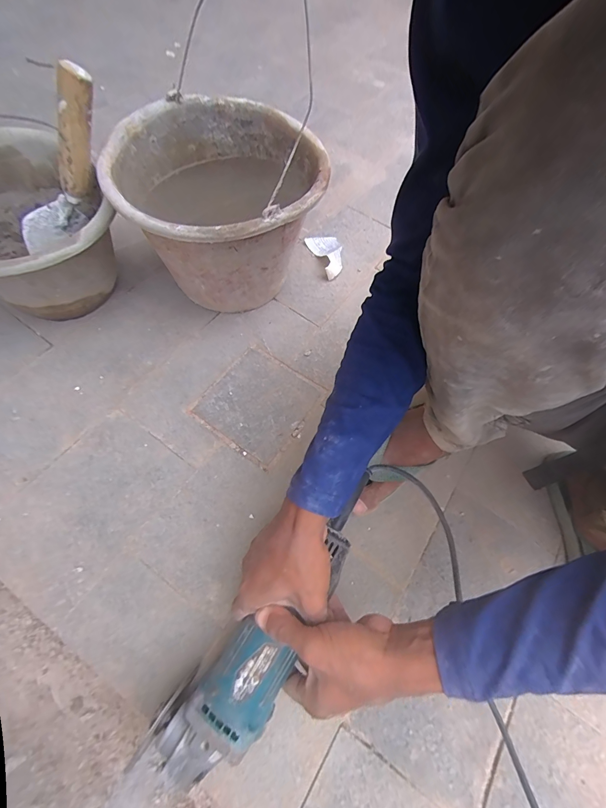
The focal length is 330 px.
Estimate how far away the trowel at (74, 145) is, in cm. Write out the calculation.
Edge pixels: (79, 65), (36, 256)
Actual size ~ 24.4 cm
Apparent size = sqrt((79 - 36)**2 + (256 - 65)**2) = 196 px
Depth = focal length * actual size / apparent size = 330 * 24.4 / 196 = 41.1 cm
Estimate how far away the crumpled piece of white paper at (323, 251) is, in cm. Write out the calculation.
Edge pixels: (306, 237), (334, 279)
Actual size ~ 9.8 cm
Apparent size = sqrt((334 - 306)**2 + (279 - 237)**2) = 50 px
Depth = focal length * actual size / apparent size = 330 * 9.8 / 50 = 64.7 cm
